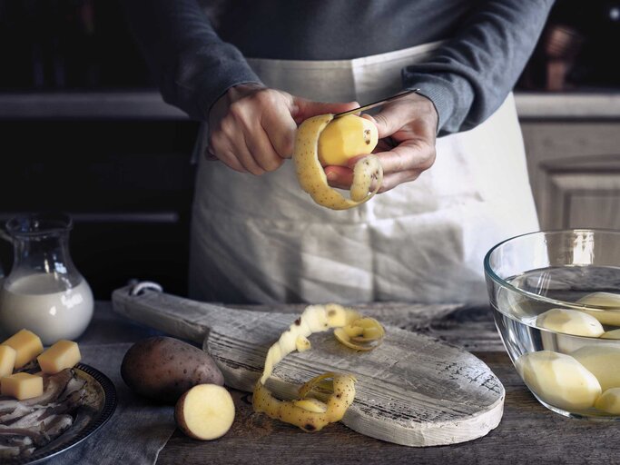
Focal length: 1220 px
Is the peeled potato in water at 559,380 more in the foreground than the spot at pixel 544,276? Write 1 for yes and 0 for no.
1
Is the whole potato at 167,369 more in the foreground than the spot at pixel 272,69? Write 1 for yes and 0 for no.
1
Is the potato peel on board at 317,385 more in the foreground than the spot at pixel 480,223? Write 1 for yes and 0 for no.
1
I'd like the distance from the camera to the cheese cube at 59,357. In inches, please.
42.7 inches.
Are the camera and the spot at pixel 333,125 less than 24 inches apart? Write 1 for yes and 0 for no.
0
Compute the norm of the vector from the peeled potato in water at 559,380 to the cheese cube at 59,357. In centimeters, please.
43.8 centimeters.
